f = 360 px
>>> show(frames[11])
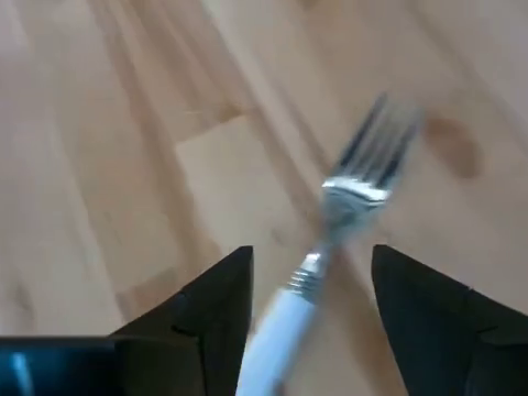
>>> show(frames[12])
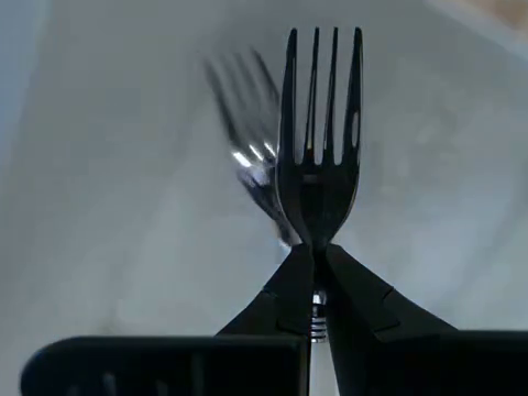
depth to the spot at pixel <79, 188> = 14.3 cm
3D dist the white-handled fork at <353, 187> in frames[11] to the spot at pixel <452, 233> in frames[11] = 4.2 cm
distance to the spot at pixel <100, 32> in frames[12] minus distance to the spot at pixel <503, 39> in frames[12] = 2.0 cm
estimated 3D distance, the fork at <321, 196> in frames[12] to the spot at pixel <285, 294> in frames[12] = 4.4 cm
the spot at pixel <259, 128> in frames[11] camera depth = 15.7 cm
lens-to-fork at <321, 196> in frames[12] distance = 10.8 cm
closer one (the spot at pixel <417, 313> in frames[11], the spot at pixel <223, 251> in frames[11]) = The spot at pixel <417, 313> in frames[11]
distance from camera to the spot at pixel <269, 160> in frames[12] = 12.9 cm
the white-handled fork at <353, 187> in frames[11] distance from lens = 14.4 cm
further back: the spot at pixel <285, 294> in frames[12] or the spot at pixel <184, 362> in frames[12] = The spot at pixel <285, 294> in frames[12]
